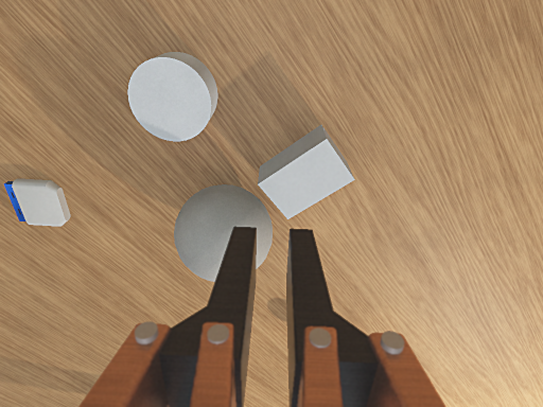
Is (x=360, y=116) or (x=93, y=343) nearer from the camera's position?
(x=360, y=116)

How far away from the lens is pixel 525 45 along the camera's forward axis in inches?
7.51

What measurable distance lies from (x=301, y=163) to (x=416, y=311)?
0.20 metres

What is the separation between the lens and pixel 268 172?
0.704 ft

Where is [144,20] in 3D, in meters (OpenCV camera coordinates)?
(-0.073, -0.106, 0.188)

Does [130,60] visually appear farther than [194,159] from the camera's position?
No

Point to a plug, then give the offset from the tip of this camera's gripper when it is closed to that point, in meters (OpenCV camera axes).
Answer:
(38,201), offset (-0.173, -0.020, 0.126)

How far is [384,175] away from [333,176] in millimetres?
52

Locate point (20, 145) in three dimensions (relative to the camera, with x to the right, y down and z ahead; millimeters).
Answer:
(-177, -41, 230)

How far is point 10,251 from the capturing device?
28.1 centimetres

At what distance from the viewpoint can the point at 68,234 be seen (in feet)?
0.89

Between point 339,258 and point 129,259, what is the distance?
18.2 cm

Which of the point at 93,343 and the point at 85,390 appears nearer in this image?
the point at 93,343

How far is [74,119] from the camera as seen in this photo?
8.63 inches

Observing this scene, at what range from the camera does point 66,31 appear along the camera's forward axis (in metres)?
0.19

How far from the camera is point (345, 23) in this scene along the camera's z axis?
187 millimetres

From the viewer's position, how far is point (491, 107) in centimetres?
21.0

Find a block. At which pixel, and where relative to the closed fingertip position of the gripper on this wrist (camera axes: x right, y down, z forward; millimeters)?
[304, 173], offset (21, -38, 90)

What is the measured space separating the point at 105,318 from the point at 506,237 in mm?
371

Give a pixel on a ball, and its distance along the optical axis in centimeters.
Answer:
[215, 225], 19.2 centimeters

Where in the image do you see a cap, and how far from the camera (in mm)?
(173, 95), 186 mm
